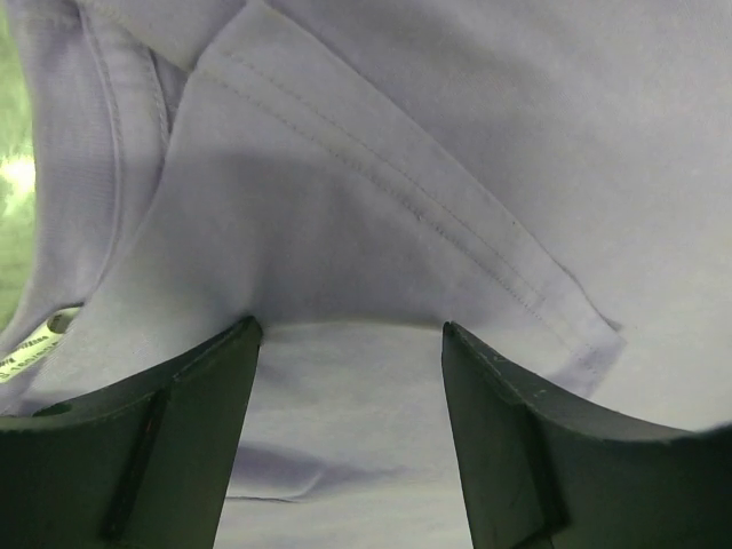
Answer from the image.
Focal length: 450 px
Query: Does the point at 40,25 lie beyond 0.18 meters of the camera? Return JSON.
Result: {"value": false}
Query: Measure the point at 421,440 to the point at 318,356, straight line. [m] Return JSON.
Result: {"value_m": 0.078}
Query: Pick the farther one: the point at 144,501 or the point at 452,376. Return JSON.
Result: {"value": "point at 452,376"}
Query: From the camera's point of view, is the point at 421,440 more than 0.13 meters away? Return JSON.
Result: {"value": true}
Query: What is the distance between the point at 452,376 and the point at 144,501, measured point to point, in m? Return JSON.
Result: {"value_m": 0.084}
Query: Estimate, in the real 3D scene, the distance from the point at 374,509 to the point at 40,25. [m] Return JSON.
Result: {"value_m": 0.233}
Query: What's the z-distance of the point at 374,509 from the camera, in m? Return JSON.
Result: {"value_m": 0.230}
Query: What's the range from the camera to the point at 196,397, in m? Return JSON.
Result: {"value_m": 0.098}
